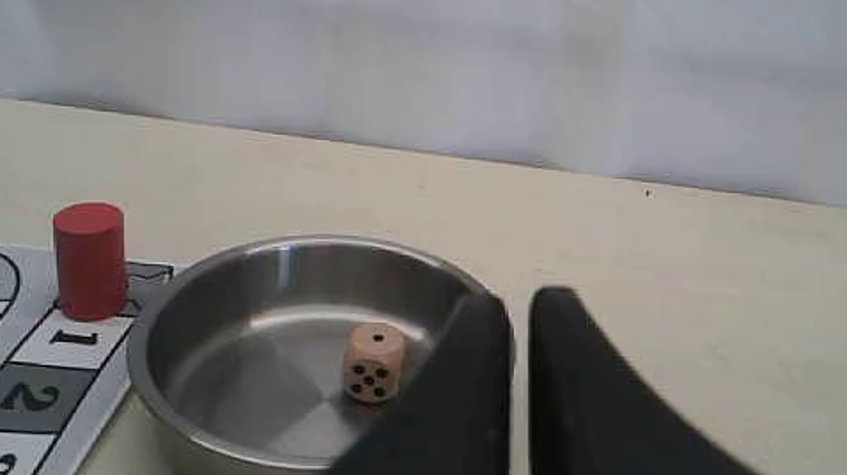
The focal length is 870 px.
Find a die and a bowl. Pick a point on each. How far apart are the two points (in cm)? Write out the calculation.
Die: pixel (374, 360), depth: about 42.6 cm
Bowl: pixel (218, 461), depth: about 34.1 cm
Difference across the image: about 5.3 cm
Depth difference = 42.6 - 34.1 = 8.5 cm
Straight-line distance = sqrt(difference across the image^2 + depth difference^2) = sqrt(5.3^2 + 8.5^2) = 10.0 cm
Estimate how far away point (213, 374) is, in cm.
44.2
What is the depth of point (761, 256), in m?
0.638
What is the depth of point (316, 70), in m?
0.698
